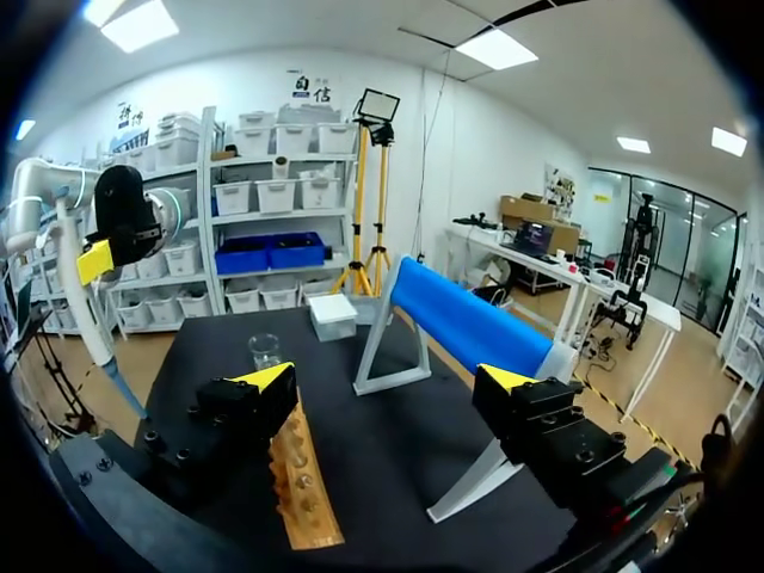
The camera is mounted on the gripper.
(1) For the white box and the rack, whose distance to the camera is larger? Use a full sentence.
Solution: Between the white box and the rack, the object deeper in the scene is the white box.
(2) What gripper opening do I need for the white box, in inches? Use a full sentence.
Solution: To fit around the white box, the fingers should spread 4.5 inches.
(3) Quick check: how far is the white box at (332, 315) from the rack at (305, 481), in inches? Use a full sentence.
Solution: The direct distance between the white box and the rack works out to 17.0 inches.
